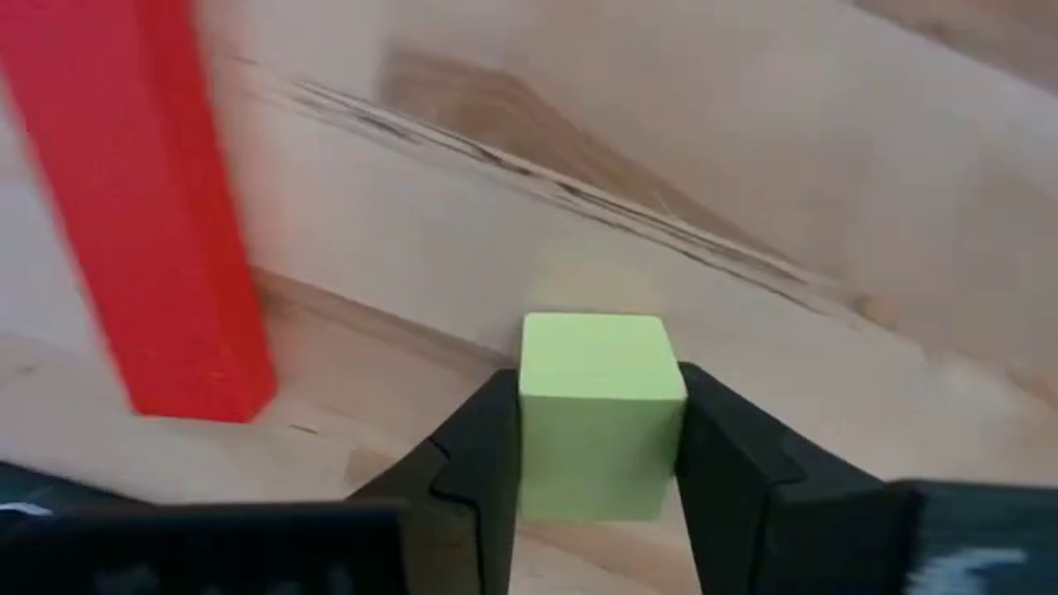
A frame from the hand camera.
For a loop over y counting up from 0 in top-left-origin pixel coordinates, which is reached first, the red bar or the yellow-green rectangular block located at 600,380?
the red bar
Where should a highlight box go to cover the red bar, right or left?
left
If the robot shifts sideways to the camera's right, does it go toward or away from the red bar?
away from
